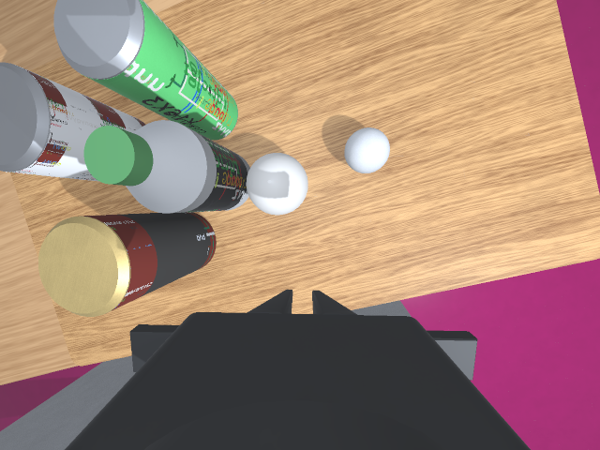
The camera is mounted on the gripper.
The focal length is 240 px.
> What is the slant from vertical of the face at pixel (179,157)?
35 degrees
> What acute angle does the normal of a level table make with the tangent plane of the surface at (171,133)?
35 degrees
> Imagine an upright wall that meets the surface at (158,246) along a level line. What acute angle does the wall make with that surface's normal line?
90 degrees
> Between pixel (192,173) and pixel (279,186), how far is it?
7 cm
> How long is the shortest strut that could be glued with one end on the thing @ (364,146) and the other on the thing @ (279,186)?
4 cm
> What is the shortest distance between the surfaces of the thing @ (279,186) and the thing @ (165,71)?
5 cm
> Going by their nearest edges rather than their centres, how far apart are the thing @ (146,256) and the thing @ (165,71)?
8 cm
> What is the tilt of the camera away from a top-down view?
9 degrees
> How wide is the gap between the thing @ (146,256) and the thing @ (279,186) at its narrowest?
6 cm
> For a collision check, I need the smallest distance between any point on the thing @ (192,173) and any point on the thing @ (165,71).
1 cm
